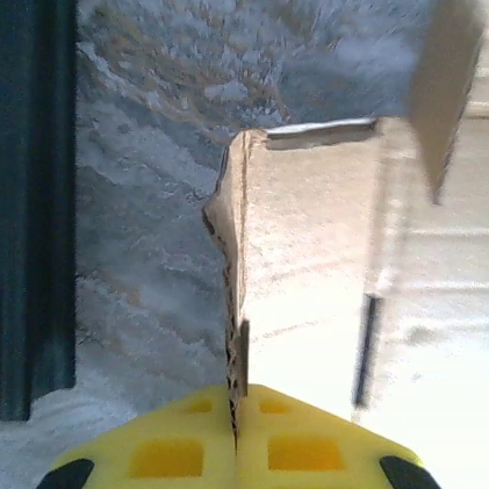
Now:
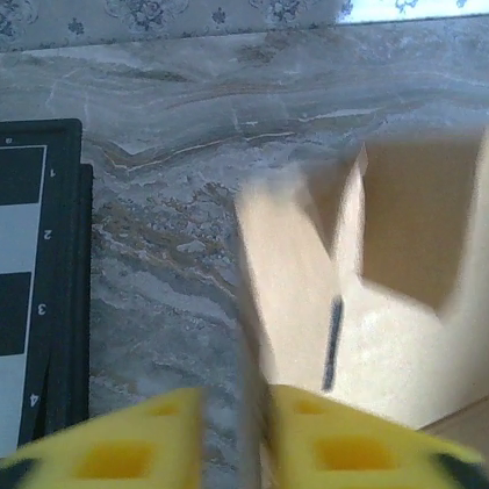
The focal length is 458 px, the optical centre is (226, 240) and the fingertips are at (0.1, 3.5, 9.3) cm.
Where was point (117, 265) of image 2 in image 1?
[116, 115]
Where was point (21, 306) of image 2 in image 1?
out of view
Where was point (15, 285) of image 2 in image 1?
out of view
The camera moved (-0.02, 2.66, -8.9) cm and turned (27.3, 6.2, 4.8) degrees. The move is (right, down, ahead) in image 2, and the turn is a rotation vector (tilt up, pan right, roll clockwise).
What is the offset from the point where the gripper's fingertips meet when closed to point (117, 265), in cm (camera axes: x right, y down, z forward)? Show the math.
In image 1: (116, 115)
Lens distortion: small
Without the rotation = (116, 115) rotated by (-27.3, -6.2, -4.8) degrees = (61, 349)
Disparity in y = 349 - 265 = 84 px
Pixels from centre = 349 - 240 = 109 px
Depth = (focal length * move down - pixels from centre * move ahead) / disparity = (458 * 2.66 - 109 * (-8.9)) / 84 = (1218.28 - (-970.1)) / 84 = 2188.38 / 84 = 26.1 cm
Right of the camera = (x - centre x) * depth / focal length = (117 - 226) * 26.1 / 458 = -6.2 cm
Down from the camera = (y - centre y) * depth / focal length = (265 - 240) * 26.1 / 458 = 1.4 cm
From the fingertips = (right, down, depth) - fingertips = (-6.2, 1.4, 26.1) - (0.1, 3.5, 9.3) = (-6.3, -2.1, 16.8) cm
Between the fingers? no
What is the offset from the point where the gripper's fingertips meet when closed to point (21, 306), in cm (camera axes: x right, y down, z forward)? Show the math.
In image 1: out of view, so can't triangulate
Depth by eye: about 20.2 cm
Right of the camera = (x - centre x) * depth / focal length = (21 - 226) * 20.2 / 458 = -9.0 cm
Down from the camera = (y - centre y) * depth / focal length = (306 - 240) * 20.2 / 458 = 2.9 cm
From the fingertips = (right, down, depth) - fingertips = (-9.0, 2.9, 20.2) - (0.1, 3.5, 9.3) = (-9.1, -0.6, 10.9) cm
Between the fingers? no
